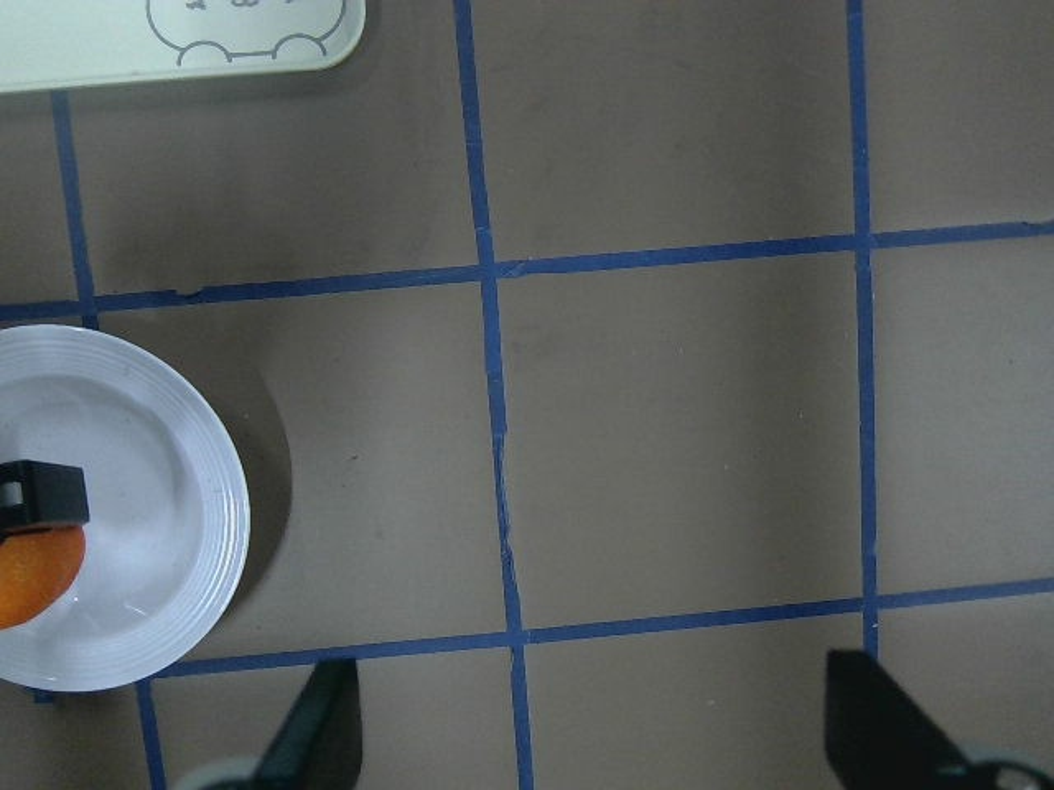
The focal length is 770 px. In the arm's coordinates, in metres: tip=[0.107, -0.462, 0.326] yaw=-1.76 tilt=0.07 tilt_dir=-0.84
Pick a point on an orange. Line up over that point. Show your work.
Orange: pixel (41, 560)
Spot straight below the gripper: (530, 455)
Error right in the image ≈ -0.262 m
Error up in the image ≈ -0.039 m
Image right, in the arm's axes = (cos(yaw), sin(yaw)) = (cos(-1.76), sin(-1.76)) = (-0.188, -0.982)
Image up, in the arm's axes = (-sin(yaw), cos(yaw)) = (0.982, -0.188)
Move = error right × image right + error up × image up = -0.262 × (-0.188, -0.982) + (-0.039) × (0.982, -0.188) = (0.011, 0.265) m
Goal = tip + move = (0.107, -0.462) + (0.011, 0.265) = (0.118, -0.197) m
Distance to move = √(0.011² + 0.265²) = 0.265 m
Lined up to begin with (within 0.02 m)? 0.265 ≥ 0.02, so no
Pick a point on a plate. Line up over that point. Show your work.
Plate: pixel (89, 402)
Spot straight below the gripper: (530, 455)
Error right in the image ≈ -0.263 m
Error up in the image ≈ 0.041 m
Image right, in the arm's axes = (cos(yaw), sin(yaw)) = (cos(-1.76), sin(-1.76)) = (-0.188, -0.982)
Image up, in the arm's axes = (-sin(yaw), cos(yaw)) = (0.982, -0.188)
Move = error right × image right + error up × image up = -0.263 × (-0.188, -0.982) + 0.041 × (0.982, -0.188) = (0.090, 0.251) m
Goal = tip + move = (0.107, -0.462) + (0.090, 0.251) = (0.197, -0.211) m
Distance to move = √(0.090² + 0.251²) = 0.267 m
Lined up to begin with (within 0.02 m)? 0.267 ≥ 0.02, so no
